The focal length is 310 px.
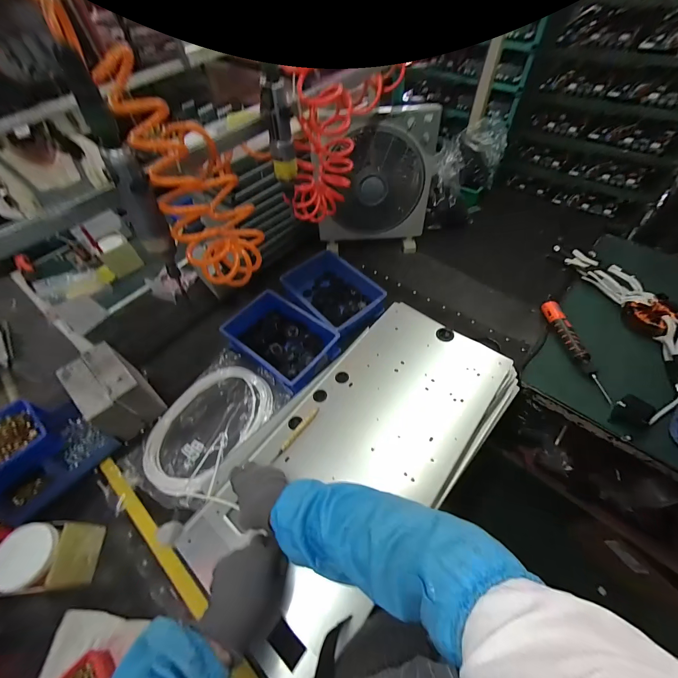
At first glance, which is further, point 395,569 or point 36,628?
point 36,628

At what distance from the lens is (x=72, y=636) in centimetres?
56.4

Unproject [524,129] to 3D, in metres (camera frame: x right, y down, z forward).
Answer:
(0.773, -0.876, 1.279)

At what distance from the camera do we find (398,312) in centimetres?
76.3

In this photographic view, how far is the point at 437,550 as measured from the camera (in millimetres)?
266

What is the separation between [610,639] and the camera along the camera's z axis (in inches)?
6.76

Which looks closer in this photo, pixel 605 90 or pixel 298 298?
pixel 298 298

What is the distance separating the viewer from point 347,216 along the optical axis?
42.84 inches

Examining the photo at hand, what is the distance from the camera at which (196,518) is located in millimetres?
549

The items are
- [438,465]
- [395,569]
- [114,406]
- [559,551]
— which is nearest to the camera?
[395,569]

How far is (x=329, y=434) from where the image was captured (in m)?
0.60

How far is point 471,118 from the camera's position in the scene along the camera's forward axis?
3.983 ft

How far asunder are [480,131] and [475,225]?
35.0cm

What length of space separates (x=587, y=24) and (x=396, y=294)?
1118 millimetres

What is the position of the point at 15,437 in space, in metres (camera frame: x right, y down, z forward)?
(-0.716, 0.218, 0.679)

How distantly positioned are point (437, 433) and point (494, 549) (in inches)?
12.85

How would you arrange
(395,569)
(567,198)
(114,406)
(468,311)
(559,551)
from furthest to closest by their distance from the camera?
(567,198), (559,551), (468,311), (114,406), (395,569)

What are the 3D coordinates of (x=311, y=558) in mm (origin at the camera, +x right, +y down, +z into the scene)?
(-34, 273, 380)

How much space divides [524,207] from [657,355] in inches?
31.03

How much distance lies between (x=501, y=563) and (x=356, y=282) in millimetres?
822

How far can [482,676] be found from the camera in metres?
0.19

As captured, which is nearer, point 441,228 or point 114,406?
point 114,406

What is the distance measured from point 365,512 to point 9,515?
0.85 metres
